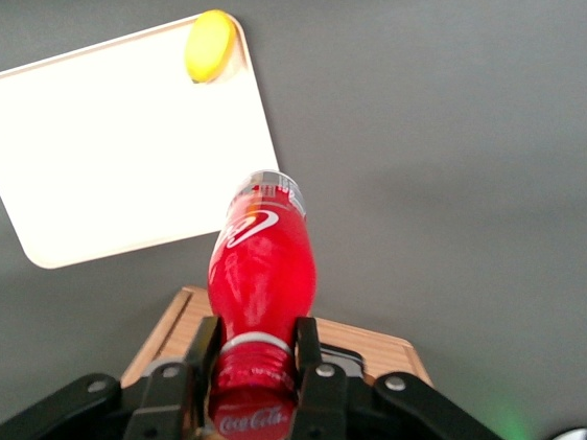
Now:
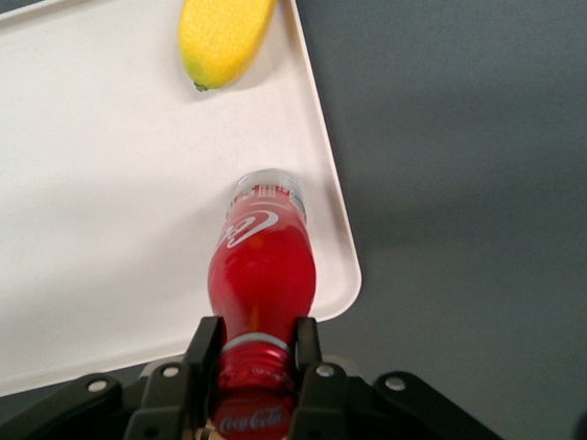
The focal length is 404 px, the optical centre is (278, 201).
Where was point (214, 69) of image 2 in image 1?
[201, 72]
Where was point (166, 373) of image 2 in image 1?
on the gripper
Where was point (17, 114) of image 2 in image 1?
[97, 95]
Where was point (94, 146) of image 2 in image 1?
[137, 114]
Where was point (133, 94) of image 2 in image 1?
[159, 86]
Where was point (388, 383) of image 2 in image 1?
on the gripper
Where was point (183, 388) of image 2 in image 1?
on the gripper
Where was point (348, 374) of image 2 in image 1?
on the gripper
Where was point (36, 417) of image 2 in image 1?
on the gripper
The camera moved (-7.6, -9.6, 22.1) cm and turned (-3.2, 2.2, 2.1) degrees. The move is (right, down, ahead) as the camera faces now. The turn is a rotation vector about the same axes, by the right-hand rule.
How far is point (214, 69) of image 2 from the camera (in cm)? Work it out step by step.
Same point in image 1: (201, 72)
Lens distortion: small
With the camera's turn undone = (201, 72) rotated by (3.2, -2.2, -2.1) degrees = (178, 49)
Parallax in x = 178 - 214 = -36 px
Pixels from centre = 178 - 278 = -100 px
Depth = (focal length * move right - pixels from centre * move ahead) / parallax = (404 * (-7.6) - (-100) * 22.1) / (-36) = (-3070.4 - (-2210)) / (-36) = -860.4 / (-36) = 23.9 cm
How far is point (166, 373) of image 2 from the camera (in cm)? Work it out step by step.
Same point in image 1: it moves with the camera, so can't triangulate
Depth ~ 10.9 cm
